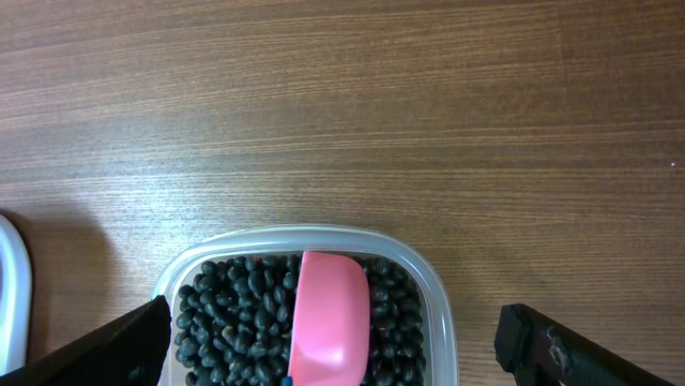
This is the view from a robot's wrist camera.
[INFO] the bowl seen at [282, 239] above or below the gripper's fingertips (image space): above
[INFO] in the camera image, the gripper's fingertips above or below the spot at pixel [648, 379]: above
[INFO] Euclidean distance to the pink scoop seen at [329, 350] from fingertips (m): 0.07
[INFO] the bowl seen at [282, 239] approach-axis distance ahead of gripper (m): 0.08
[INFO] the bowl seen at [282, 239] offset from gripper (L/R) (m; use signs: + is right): -0.03
